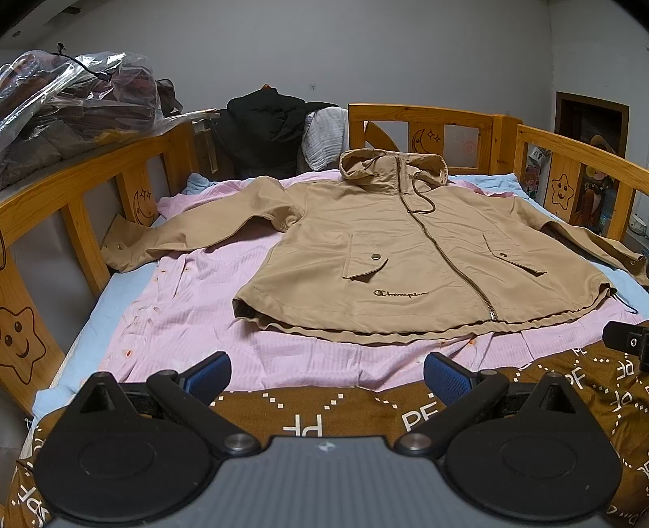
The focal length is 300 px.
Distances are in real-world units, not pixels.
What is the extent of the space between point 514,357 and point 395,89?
8.082ft

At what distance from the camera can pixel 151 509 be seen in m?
0.03

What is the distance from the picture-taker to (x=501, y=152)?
34.34 inches

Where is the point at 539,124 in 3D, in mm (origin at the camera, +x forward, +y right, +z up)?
(2220, 2137, 1594)

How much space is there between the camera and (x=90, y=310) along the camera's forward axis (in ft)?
1.42

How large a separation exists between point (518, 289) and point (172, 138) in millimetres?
931

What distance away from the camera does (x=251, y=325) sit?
364 millimetres

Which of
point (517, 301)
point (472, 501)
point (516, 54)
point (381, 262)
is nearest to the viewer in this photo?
point (472, 501)

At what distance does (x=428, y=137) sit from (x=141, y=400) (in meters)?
1.02

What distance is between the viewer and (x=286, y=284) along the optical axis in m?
0.40

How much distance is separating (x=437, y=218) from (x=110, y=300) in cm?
69.2

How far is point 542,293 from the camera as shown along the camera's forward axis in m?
0.40

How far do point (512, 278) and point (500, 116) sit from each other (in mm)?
733

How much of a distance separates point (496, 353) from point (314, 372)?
22.5cm

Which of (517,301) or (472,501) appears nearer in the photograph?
(472,501)

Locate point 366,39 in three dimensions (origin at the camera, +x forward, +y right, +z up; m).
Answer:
(1.856, 0.309, 1.936)

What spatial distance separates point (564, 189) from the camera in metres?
0.67

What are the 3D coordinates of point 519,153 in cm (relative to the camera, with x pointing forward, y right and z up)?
(84.6, 67.1, 45.0)

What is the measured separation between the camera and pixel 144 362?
1.044 feet

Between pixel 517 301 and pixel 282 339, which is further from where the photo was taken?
pixel 517 301

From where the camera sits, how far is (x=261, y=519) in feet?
0.12

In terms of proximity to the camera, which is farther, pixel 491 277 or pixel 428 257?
pixel 428 257

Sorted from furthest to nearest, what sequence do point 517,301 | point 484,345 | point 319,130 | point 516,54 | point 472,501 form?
1. point 516,54
2. point 319,130
3. point 517,301
4. point 484,345
5. point 472,501
